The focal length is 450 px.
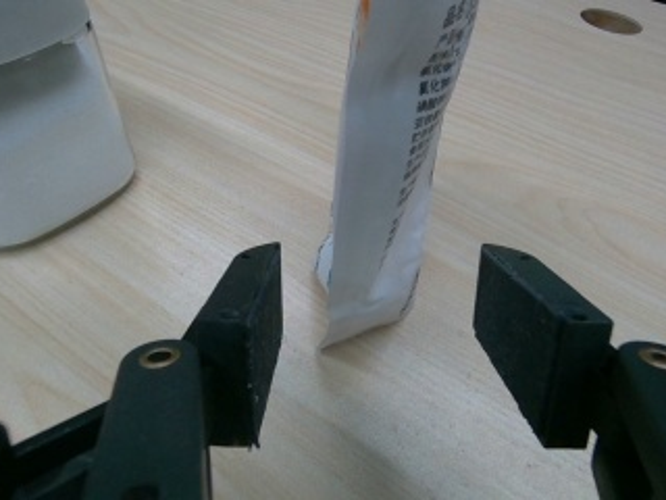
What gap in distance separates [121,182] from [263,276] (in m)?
0.134

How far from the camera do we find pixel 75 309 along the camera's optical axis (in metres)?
0.156

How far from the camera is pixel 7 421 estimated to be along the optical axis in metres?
0.131

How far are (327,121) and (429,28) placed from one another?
17.7 cm

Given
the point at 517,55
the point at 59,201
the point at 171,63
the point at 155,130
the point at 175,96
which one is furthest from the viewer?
the point at 517,55

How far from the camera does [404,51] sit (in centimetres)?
6.9

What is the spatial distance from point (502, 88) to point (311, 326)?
0.206 metres

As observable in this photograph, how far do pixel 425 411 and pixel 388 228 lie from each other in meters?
0.068

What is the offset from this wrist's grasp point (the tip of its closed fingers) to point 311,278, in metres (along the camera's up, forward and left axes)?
(-0.004, 0.060, 0.019)

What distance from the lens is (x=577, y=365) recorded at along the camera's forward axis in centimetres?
7.0

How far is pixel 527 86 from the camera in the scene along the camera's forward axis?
11.11 inches

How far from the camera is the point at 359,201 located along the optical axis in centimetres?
9.5

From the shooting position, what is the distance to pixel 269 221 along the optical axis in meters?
0.189

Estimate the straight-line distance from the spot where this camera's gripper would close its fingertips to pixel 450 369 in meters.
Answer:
0.059

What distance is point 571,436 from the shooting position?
0.074 metres

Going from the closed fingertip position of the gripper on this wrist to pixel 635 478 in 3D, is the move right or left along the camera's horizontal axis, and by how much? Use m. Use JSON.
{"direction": "right", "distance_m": 0.031}

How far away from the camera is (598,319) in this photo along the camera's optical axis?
0.069 m

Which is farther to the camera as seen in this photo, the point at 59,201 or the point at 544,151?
the point at 544,151

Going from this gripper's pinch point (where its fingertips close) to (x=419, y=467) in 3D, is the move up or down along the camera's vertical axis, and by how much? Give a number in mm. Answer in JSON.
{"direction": "down", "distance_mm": 57}

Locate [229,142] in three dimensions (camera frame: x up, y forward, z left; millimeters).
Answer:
(52, 222, 50)

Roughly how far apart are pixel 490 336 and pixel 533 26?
0.342 m

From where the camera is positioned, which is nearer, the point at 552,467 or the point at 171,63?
the point at 552,467

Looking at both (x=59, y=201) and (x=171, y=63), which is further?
(x=171, y=63)

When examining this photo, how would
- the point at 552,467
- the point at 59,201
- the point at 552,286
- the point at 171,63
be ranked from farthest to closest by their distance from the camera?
1. the point at 171,63
2. the point at 59,201
3. the point at 552,467
4. the point at 552,286

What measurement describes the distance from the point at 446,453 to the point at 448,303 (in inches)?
2.16

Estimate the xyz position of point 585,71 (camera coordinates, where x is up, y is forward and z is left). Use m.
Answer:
(0.121, 0.302, -0.172)

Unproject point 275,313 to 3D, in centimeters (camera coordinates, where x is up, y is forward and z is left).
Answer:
(-1.3, 9.0, 1.1)
